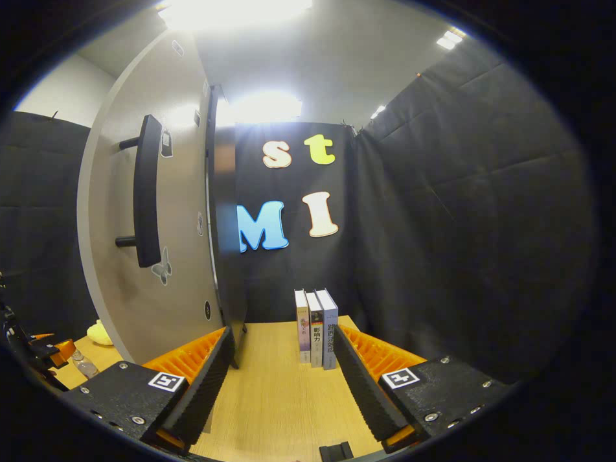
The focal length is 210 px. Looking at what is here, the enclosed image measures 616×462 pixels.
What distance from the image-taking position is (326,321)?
47.3 centimetres

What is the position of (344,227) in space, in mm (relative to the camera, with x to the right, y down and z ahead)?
(199, -24, 1099)

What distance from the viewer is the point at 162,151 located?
0.202 metres

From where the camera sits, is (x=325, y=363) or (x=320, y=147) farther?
(x=320, y=147)

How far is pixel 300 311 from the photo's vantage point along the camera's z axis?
0.499m

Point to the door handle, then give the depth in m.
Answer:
(147, 190), 0.128 m

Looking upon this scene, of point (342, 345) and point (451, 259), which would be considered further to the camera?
point (451, 259)

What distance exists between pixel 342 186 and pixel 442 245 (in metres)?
0.689

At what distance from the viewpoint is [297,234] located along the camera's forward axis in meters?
1.068

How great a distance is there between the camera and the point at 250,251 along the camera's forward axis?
102.6cm

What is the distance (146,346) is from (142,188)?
0.171 metres

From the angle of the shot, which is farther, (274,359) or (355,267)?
(355,267)

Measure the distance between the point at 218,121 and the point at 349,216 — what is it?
85.5 cm

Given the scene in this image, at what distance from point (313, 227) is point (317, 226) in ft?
0.084

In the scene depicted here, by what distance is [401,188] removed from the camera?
868 millimetres

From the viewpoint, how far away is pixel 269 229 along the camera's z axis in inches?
41.57

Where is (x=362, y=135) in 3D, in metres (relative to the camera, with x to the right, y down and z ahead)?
(0.363, -0.680, 1.162)

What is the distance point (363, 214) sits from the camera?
106.2cm
